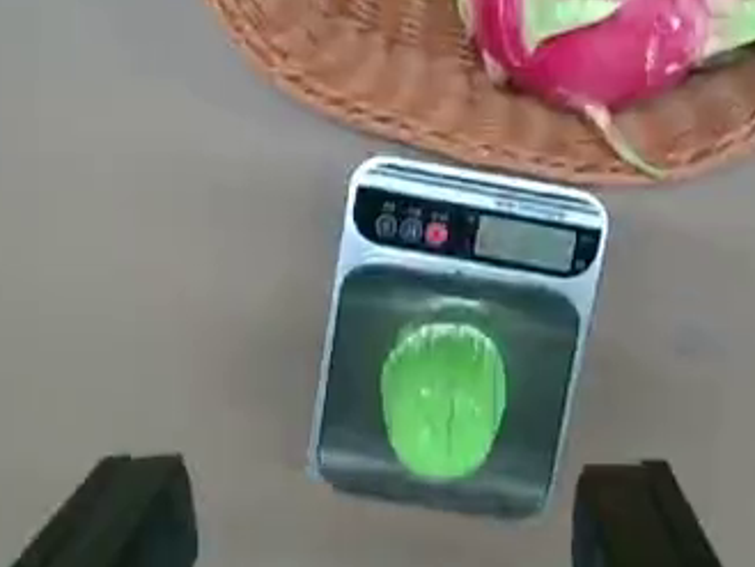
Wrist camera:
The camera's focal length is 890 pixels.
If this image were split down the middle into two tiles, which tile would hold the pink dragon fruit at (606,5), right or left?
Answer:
Right
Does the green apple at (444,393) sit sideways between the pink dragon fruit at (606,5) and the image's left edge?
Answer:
Yes
